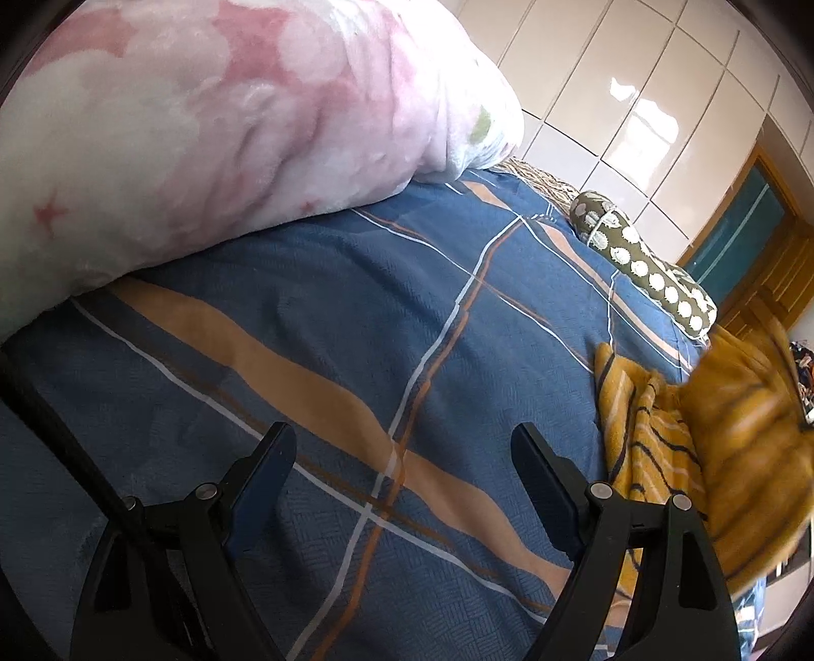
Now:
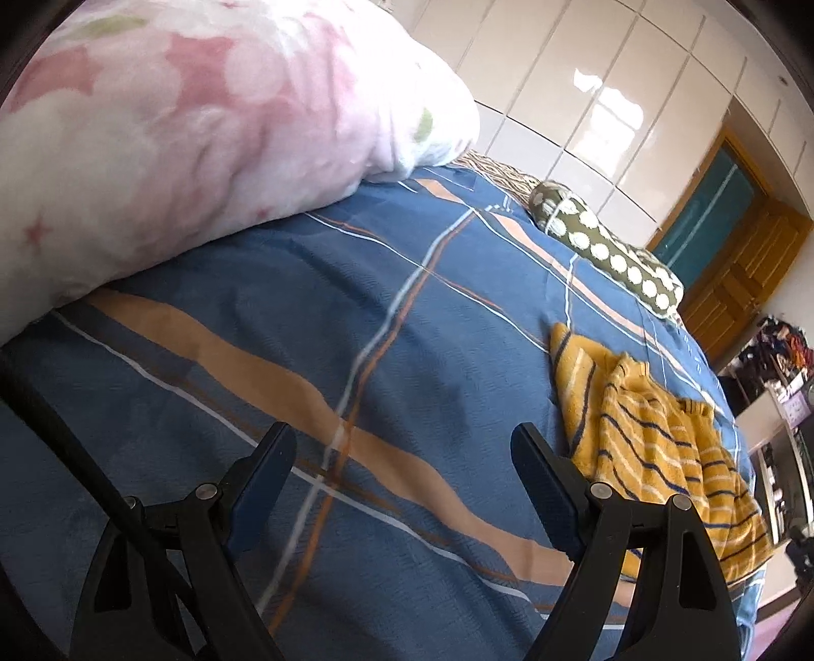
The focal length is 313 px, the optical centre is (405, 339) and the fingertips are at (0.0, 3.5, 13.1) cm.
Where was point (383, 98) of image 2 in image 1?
[441, 93]
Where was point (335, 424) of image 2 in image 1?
[388, 448]
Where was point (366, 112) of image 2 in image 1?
[423, 107]
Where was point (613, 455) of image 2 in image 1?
[645, 487]
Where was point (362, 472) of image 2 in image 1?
[417, 502]
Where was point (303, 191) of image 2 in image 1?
[355, 186]
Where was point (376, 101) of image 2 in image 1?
[434, 96]
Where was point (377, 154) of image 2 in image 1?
[430, 153]
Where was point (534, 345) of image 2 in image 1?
[580, 365]
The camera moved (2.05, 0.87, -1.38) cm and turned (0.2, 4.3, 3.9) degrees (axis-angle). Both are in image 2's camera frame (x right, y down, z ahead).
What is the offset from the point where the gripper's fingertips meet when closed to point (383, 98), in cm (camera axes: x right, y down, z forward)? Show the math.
Same point in image 1: (441, 93)
Lens distortion: too large to triangulate
Depth ≈ 21.2 cm
Right of the camera ≈ -1.9 cm
Down from the camera ≈ -21.0 cm
From the fingertips = (right, down, depth) - fingertips = (-1.9, -21.0, 21.2) - (0.0, 3.5, 13.1) = (-1.9, -24.5, 8.1) cm
Would closing now pinch that exact spot? no
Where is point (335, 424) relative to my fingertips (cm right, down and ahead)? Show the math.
Same point in image 1: (388, 448)
Lens distortion: small
Corrected for the turn = (388, 448) rotated by (-0.2, -4.3, -3.9) degrees = (372, 452)
Parallax in x = 372 - 335 = 37 px
Pixels from centre = 372 - 405 = -33 px
Depth = (focal length * move right - pixels from centre * move ahead) / parallax = (313 * 2.05 - (-33) * (-1.38)) / 37 = (641.65 - 45.54) / 37 = 596.11 / 37 = 16.1 cm
Right of the camera ≈ -3.8 cm
Down from the camera ≈ 4.6 cm
From the fingertips = (right, down, depth) - fingertips = (-3.8, 4.6, 16.1) - (0.0, 3.5, 13.1) = (-3.8, 1.1, 3.0) cm
Would closing now pinch that exact spot? no
